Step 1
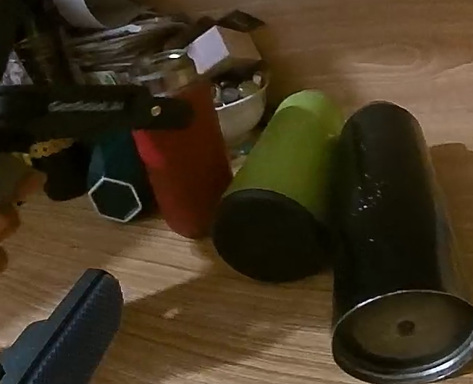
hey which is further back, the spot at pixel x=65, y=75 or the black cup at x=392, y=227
the spot at pixel x=65, y=75

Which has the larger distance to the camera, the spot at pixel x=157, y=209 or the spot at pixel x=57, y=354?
the spot at pixel x=157, y=209

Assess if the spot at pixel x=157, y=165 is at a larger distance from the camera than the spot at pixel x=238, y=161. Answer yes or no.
no

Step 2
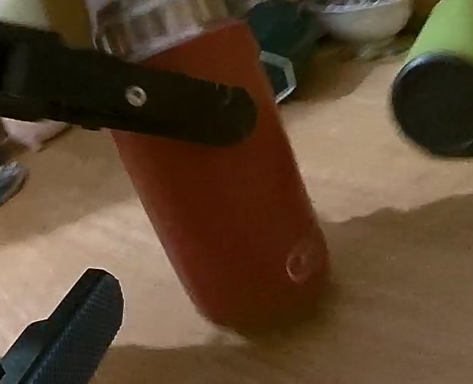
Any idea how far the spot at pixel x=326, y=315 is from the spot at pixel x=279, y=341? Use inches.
0.9in

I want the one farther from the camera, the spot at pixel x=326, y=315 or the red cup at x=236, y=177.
the spot at pixel x=326, y=315

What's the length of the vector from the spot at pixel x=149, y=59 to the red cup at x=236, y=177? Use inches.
1.8in

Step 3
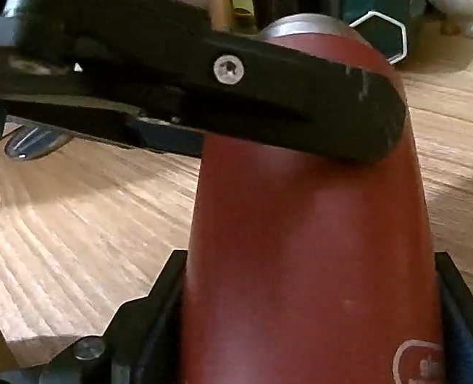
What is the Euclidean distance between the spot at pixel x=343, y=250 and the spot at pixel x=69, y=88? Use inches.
2.3in

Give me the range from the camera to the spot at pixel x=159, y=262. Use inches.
7.6in

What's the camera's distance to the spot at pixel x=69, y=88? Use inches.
2.9in

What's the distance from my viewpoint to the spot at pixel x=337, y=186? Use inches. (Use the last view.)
3.6in

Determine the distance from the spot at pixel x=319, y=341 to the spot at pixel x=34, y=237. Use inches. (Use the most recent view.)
7.8in

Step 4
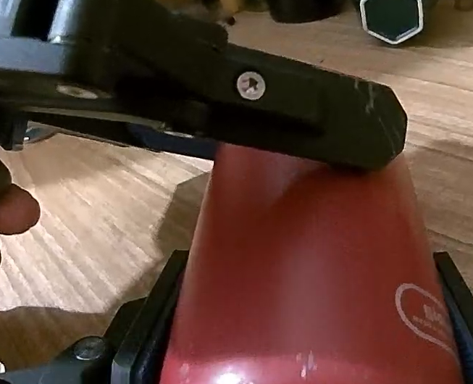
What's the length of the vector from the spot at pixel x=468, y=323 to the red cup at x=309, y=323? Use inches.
1.5in

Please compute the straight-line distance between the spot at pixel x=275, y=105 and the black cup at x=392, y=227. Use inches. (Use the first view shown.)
13.0in

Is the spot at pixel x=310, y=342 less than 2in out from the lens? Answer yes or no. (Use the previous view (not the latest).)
no

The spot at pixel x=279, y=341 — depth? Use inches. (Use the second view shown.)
6.8in

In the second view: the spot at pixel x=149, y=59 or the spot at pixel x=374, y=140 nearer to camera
the spot at pixel x=149, y=59

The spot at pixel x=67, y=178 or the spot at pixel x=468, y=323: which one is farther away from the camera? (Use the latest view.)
the spot at pixel x=67, y=178

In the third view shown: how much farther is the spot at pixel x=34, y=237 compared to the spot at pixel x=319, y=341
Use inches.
6.0in

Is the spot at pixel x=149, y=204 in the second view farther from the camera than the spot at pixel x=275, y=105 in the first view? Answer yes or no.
no

